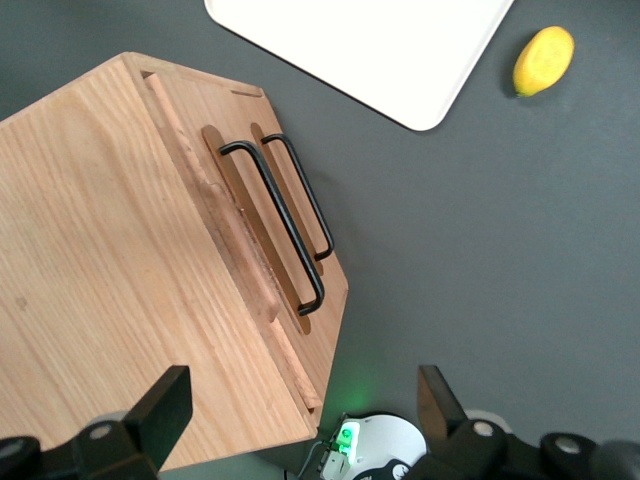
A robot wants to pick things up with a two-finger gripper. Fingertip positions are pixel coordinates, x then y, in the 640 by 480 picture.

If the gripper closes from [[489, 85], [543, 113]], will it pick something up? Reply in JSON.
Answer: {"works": false, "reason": "slips"}

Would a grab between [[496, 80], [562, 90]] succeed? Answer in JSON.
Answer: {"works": true}

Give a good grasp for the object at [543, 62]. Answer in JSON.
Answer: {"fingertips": [[532, 99], [543, 25]]}

